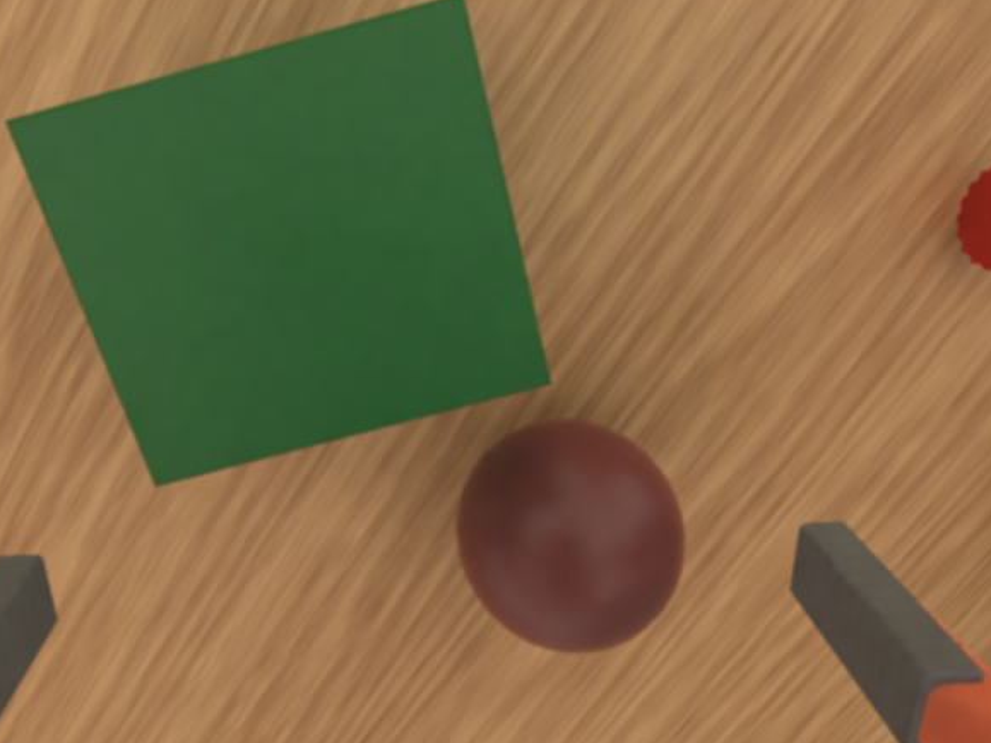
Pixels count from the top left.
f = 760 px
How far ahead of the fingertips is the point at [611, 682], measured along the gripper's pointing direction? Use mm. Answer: Around 40 mm to go.
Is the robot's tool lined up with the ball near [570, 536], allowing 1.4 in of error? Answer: Yes.
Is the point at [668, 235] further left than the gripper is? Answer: No.
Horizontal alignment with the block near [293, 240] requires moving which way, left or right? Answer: Left!
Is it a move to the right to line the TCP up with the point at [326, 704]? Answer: No.
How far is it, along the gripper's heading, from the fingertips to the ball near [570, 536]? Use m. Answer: 0.006 m forward.
